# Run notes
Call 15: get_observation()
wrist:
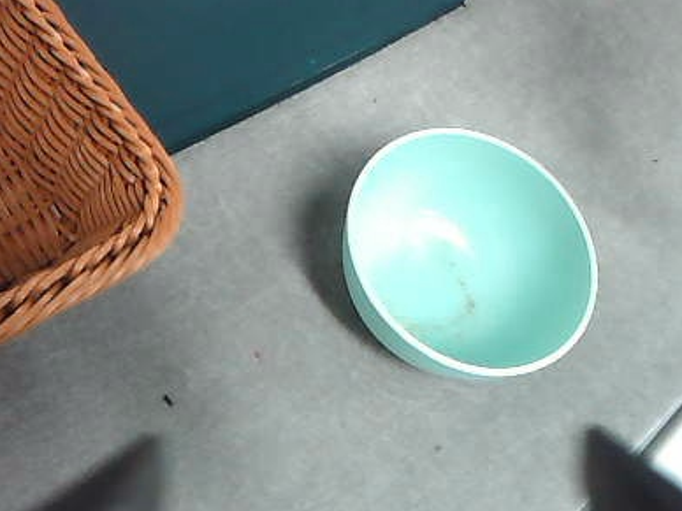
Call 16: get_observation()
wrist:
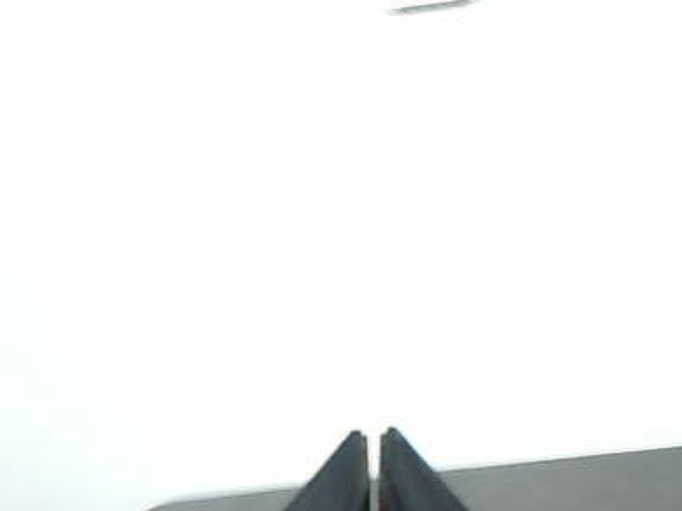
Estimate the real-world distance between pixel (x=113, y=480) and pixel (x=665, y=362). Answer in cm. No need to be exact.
Roughly 57 cm.

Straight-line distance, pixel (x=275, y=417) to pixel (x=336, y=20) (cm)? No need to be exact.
Roughly 39 cm.

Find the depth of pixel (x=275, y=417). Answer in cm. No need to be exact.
Roughly 81 cm.

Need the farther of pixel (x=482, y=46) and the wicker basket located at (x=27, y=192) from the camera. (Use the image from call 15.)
Pixel (x=482, y=46).

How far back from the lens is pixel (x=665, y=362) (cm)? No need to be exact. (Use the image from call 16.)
Roughly 80 cm.

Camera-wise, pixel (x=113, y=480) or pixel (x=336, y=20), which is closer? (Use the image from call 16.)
Pixel (x=336, y=20).

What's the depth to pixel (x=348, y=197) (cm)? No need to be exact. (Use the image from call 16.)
Roughly 75 cm.

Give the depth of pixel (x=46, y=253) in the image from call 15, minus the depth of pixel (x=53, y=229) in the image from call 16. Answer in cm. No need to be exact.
-41 cm.

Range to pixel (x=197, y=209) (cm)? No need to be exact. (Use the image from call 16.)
Roughly 75 cm.

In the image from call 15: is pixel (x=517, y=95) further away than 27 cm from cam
Yep.

